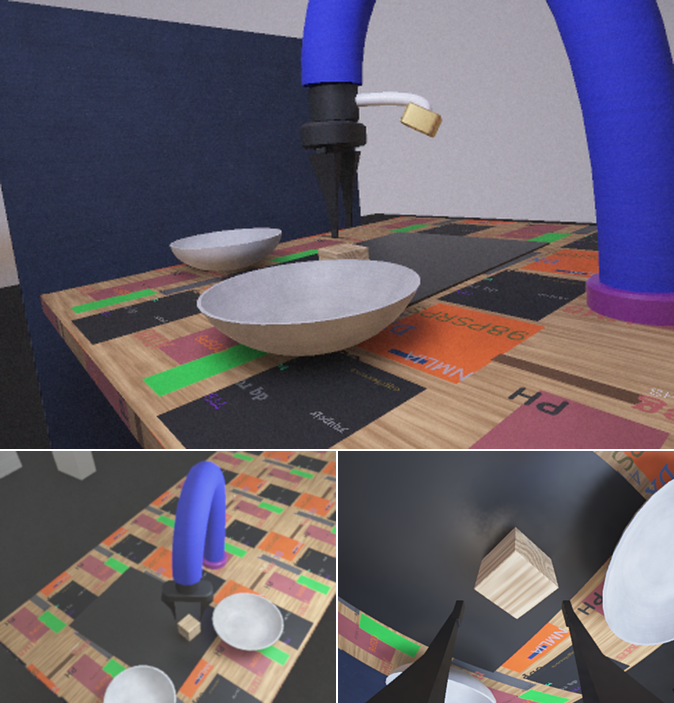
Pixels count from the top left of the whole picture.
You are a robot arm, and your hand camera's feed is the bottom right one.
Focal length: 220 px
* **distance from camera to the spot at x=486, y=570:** 164 mm
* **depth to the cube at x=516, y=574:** 151 mm
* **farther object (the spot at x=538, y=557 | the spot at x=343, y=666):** The spot at x=343, y=666
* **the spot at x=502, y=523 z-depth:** 175 mm
